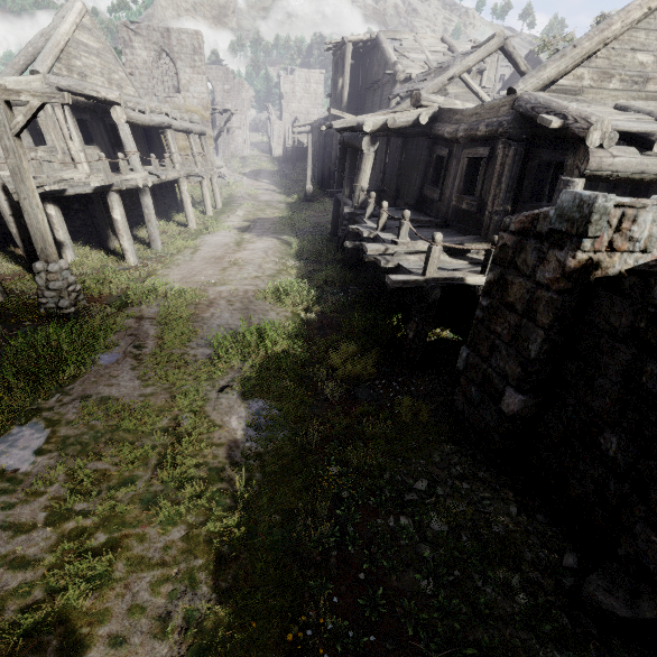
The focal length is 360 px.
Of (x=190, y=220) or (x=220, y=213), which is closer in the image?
(x=190, y=220)

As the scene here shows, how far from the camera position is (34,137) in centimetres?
2131

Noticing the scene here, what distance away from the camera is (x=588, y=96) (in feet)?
26.9

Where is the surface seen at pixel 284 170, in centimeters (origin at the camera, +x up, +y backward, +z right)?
(1788, -4147, -506)

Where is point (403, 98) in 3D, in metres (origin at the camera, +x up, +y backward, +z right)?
(11.15, -17.75, 3.62)

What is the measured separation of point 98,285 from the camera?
34.2 feet

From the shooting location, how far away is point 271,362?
6.88 m

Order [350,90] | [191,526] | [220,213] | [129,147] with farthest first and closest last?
[350,90] → [220,213] → [129,147] → [191,526]

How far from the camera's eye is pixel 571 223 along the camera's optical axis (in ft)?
11.9

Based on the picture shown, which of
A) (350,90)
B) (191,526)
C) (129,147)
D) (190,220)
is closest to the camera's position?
(191,526)

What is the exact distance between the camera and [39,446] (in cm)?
483

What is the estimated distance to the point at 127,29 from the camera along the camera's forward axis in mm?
27612

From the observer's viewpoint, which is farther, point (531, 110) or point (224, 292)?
point (224, 292)

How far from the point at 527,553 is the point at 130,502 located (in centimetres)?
447

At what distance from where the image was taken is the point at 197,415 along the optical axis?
5430 mm

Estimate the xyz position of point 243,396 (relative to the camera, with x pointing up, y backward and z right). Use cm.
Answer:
(-114, -598, -142)

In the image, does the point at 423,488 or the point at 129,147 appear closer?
the point at 423,488

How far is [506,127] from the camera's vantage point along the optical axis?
7.90m

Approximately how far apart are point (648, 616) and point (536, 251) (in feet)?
11.9

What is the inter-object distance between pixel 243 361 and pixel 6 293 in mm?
7719

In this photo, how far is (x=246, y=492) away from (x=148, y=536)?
3.52 ft

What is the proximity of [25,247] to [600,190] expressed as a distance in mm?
15682

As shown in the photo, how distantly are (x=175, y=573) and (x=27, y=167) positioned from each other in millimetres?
8961
